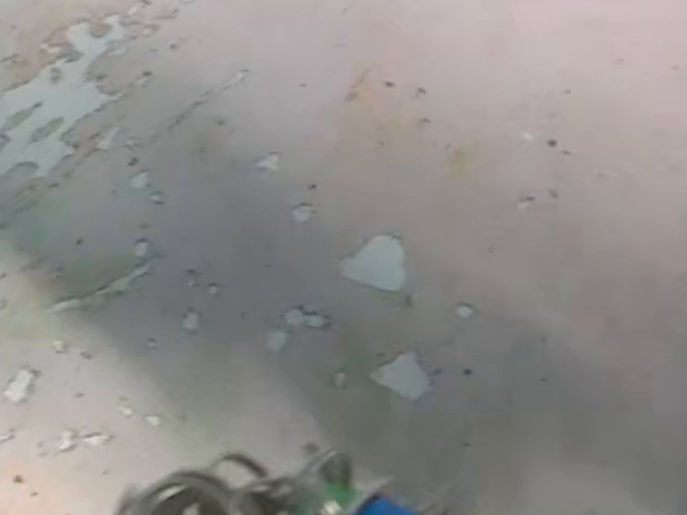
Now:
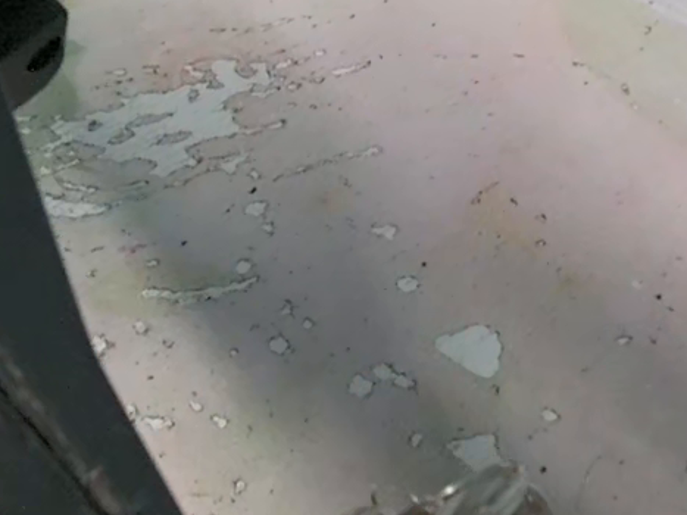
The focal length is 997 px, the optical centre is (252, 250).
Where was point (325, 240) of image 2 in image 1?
[213, 192]
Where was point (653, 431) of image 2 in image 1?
[569, 295]
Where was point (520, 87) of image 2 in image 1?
out of view
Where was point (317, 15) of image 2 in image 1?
out of view
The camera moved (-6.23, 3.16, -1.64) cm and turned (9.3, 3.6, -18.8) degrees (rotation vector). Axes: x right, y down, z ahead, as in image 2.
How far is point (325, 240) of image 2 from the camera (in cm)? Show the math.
In image 1: (213, 192)
Lens distortion: small
Without the rotation = (213, 192) rotated by (-9.3, -3.6, 18.8) degrees = (145, 332)
Shift in x = 145 - 325 = -180 px
Pixels from centre = 145 - 252 = -107 px
Depth = (focal length × move right - pixels from centre × move ahead) / shift = (997 × (-6.23) - (-107) × (-1.64)) / (-180) = (-6211.31 - 175.48) / (-180) = -6386.79 / (-180) = 35.5 cm
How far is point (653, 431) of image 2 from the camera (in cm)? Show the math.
In image 1: (569, 295)
Lens distortion: small, but non-square pixels can throw off triangulation
Depth by eye ≈ 29.4 cm
